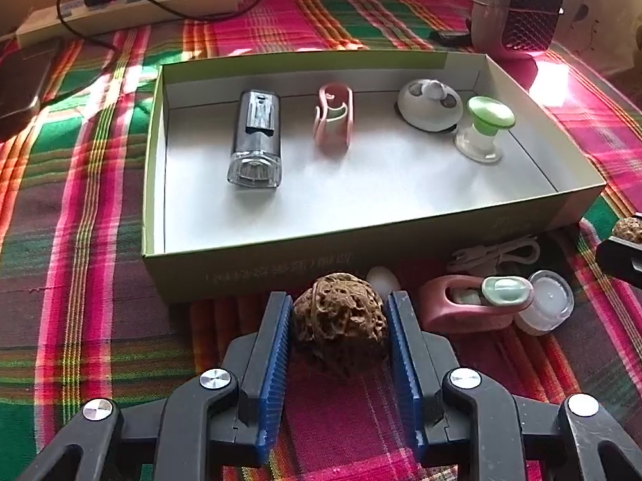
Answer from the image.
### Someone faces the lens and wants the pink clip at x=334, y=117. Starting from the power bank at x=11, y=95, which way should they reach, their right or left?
left

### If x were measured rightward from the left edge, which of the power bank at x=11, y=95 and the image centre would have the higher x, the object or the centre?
the centre

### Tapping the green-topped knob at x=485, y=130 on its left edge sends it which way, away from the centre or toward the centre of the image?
away from the centre

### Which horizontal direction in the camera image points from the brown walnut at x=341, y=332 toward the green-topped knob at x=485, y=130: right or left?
right

